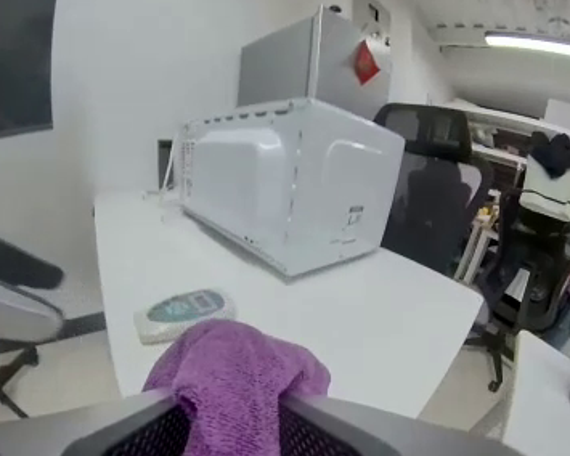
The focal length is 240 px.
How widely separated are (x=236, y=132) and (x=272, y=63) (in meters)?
0.803

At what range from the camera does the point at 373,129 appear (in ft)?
1.292

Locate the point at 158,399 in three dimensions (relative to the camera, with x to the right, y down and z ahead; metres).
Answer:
(-0.045, 0.063, 0.068)

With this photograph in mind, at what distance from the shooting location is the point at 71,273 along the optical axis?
0.841 metres

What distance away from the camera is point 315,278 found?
40.4 cm

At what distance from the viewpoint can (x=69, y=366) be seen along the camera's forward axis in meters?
0.774

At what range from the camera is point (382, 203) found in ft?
1.628

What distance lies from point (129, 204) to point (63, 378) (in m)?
0.934

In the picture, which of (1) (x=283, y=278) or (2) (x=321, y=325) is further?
(1) (x=283, y=278)

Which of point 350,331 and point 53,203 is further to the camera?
point 53,203

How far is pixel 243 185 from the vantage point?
1.228ft

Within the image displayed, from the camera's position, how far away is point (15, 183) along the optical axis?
60.8 cm

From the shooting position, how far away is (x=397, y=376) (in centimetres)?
22.5

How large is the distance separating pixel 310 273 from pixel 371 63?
1.017 meters

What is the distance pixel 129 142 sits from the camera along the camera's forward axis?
91.1 cm

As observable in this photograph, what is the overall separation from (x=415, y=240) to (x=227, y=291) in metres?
0.760

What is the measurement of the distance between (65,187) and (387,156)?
1130mm

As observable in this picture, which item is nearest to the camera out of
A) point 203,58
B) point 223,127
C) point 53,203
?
point 223,127

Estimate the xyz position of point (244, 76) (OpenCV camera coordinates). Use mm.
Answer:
(-174, -767, 1135)

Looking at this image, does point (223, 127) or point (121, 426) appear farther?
point (223, 127)

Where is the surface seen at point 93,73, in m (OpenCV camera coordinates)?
(-0.729, -0.668, 0.730)

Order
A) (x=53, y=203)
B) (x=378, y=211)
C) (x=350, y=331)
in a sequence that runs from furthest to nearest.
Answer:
(x=53, y=203)
(x=378, y=211)
(x=350, y=331)

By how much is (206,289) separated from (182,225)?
0.335 m
